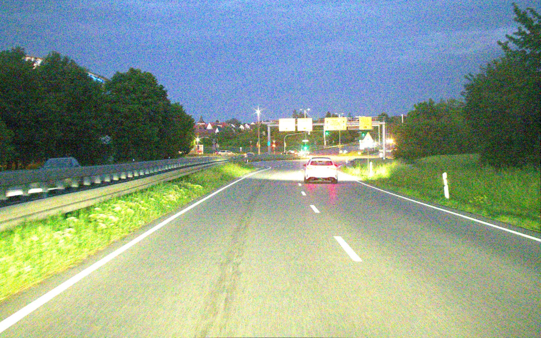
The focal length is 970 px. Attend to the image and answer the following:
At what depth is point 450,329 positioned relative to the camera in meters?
8.46

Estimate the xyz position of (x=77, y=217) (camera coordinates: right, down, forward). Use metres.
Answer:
(-3.22, 0.87, 16.30)

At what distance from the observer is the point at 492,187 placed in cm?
3453

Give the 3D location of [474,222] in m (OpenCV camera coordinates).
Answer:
(4.72, 1.28, 22.10)

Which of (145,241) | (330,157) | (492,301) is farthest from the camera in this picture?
(330,157)

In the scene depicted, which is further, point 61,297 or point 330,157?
point 330,157

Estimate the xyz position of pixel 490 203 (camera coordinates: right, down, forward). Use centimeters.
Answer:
(689, 118, 3000)

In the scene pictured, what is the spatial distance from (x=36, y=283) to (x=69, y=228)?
3.60 m

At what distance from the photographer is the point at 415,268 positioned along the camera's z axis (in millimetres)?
13119

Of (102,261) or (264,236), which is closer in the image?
(102,261)

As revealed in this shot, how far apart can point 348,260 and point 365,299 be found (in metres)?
3.74

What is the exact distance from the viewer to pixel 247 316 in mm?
9082

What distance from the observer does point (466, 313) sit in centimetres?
933

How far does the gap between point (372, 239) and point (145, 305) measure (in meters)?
8.34

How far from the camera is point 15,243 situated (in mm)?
11337

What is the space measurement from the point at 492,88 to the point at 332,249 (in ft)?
142

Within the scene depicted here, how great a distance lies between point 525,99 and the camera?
4839 cm

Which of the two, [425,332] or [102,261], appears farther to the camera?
[102,261]

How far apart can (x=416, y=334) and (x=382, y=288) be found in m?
2.85

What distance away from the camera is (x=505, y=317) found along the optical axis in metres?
9.14

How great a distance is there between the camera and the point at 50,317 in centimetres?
893

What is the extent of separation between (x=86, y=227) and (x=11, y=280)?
4.82m

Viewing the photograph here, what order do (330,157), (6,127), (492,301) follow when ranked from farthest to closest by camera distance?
1. (6,127)
2. (330,157)
3. (492,301)
